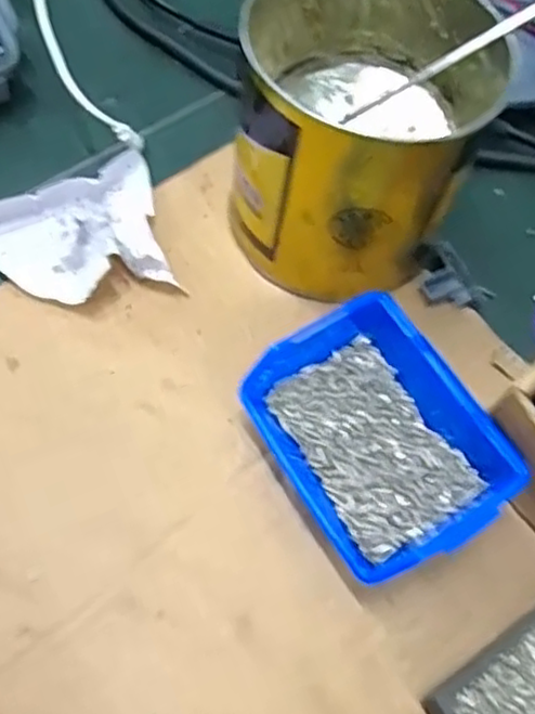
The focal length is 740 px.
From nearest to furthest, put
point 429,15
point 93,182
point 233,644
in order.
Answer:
1. point 233,644
2. point 429,15
3. point 93,182

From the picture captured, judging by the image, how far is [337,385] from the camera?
1.195ft

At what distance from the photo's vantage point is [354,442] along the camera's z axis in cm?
35.3

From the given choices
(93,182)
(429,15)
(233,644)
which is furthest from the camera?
(93,182)

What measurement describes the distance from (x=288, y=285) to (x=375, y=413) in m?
0.082

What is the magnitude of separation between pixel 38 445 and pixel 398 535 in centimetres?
17.1

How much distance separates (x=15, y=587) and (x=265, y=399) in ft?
0.452

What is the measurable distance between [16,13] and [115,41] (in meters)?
0.070

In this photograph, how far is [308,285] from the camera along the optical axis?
0.386m

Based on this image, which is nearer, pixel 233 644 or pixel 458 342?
pixel 233 644

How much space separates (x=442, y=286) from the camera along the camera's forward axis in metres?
0.400

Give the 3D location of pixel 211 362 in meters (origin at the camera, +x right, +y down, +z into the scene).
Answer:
(-0.028, 0.003, 0.378)

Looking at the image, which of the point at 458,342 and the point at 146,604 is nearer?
the point at 146,604

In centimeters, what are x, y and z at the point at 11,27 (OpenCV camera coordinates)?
(-15.0, -19.2, 41.7)

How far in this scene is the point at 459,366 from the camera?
405 mm

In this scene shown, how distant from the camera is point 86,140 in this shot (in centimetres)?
43.9

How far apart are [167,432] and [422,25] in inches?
9.48

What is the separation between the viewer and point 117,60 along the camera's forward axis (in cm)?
47.6

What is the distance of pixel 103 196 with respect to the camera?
0.413 metres

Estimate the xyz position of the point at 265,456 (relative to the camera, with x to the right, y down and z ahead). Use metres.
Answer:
(-0.001, 0.048, 0.362)

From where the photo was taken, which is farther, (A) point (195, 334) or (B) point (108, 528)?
(A) point (195, 334)

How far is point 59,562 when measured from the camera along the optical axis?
1.083ft

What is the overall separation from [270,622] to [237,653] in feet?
0.061
